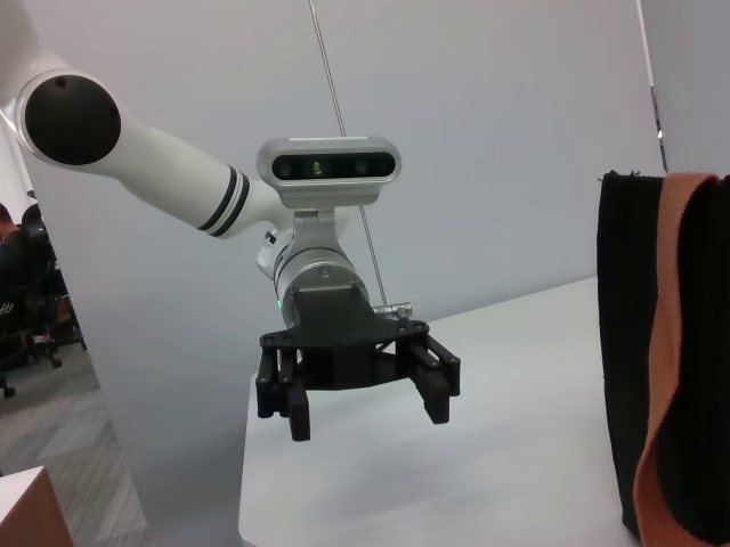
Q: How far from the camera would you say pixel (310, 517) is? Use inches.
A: Approx. 19.5 in.
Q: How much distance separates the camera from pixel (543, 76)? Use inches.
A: Approx. 35.0 in.
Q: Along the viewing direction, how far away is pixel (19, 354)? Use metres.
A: Approx. 3.378 m.
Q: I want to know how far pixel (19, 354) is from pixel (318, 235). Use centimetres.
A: Approx. 333.2 cm.
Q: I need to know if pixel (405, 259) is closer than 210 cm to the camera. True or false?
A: True.
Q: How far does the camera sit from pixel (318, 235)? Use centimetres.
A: Approx. 52.4 cm.
